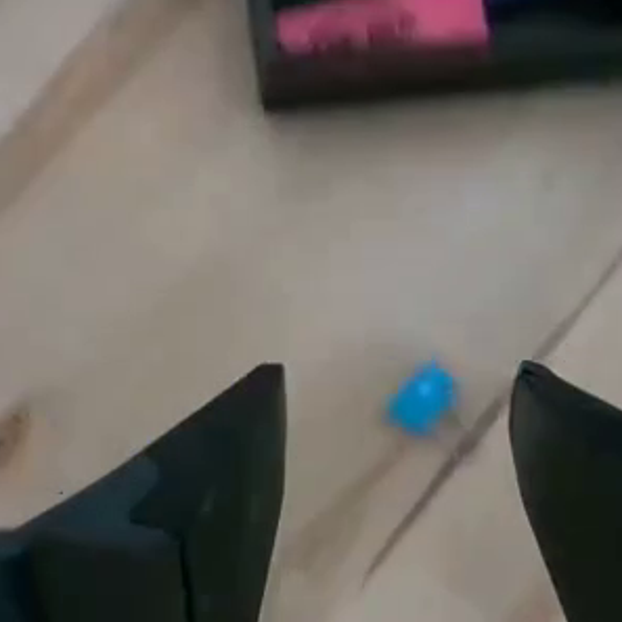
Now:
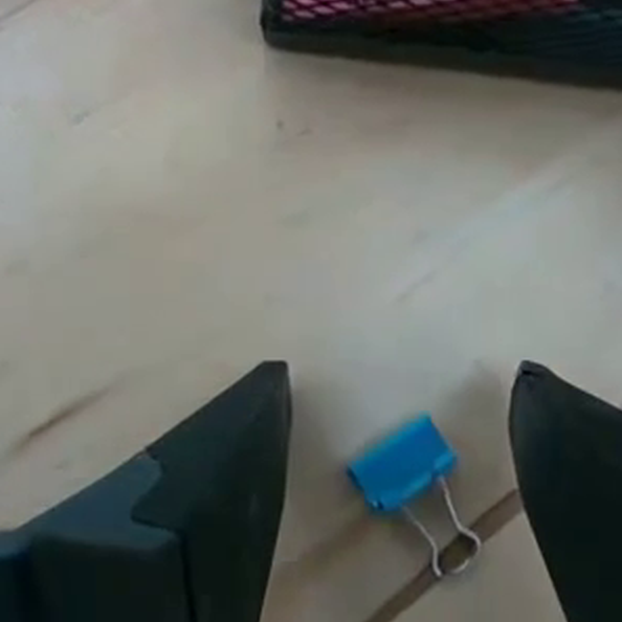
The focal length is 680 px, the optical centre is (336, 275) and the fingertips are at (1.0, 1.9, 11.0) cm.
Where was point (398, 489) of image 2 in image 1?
[422, 412]
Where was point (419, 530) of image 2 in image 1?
[440, 438]
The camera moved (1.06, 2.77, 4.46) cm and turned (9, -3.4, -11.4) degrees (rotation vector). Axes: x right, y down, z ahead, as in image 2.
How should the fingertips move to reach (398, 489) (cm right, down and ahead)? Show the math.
In image 1: (422, 412)
Lens distortion: small
Corrected for the turn = (422, 412) rotated by (-9, 3.4, 11.4) degrees = (427, 548)
Disparity in y = 548 − 489 = 59 px
Pixels from centre = 548 − 275 = 273 px
Depth = (focal length × move down − pixels from centre × move ahead) / disparity = (680 × 2.77 − 273 × 4.46) / 59 = (1883.6 − 1217.58) / 59 = 666.02 / 59 = 11.3 cm
Right of the camera = (x − centre x) × depth / focal length = (398 − 336) × 11.3 / 680 = 1.0 cm
Down from the camera = (y − centre y) × depth / focal length = (489 − 275) × 11.3 / 680 = 3.6 cm
From the fingertips = (right, down, depth) − fingertips = (1.0, 3.6, 11.3) − (1.0, 1.9, 11.0) = (0.0, 1.7, 0.3) cm
Between the fingers? maybe
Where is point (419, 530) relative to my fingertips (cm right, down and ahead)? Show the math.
In image 1: (440, 438)
Lens distortion: small
Corrected for the turn = (440, 438) rotated by (-9, 3.4, 11.4) degrees = (441, 581)
Disparity in y = 581 − 530 = 51 px
Pixels from centre = 581 − 275 = 306 px
Depth = (focal length × move down − pixels from centre × move ahead) / disparity = (680 × 2.77 − 306 × 4.46) / 51 = (1883.6 − 1364.76) / 51 = 518.84 / 51 = 10.2 cm
Right of the camera = (x − centre x) × depth / focal length = (419 − 336) × 10.2 / 680 = 1.2 cm
Down from the camera = (y − centre y) × depth / focal length = (530 − 275) × 10.2 / 680 = 3.8 cm
From the fingertips = (right, down, depth) − fingertips = (1.2, 3.8, 10.2) − (1.0, 1.9, 11.0) = (0.2, 1.9, -0.8) cm
Between the fingers? maybe
